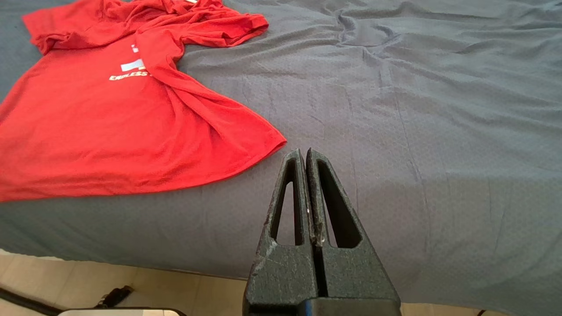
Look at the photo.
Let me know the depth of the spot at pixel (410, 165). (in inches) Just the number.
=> 15.3
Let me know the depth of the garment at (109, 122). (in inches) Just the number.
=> 16.7
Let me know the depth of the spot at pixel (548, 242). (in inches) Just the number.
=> 13.4
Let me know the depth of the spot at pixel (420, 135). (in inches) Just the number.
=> 16.2
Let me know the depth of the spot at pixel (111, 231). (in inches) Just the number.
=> 15.6
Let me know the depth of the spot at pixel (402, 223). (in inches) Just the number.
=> 14.2
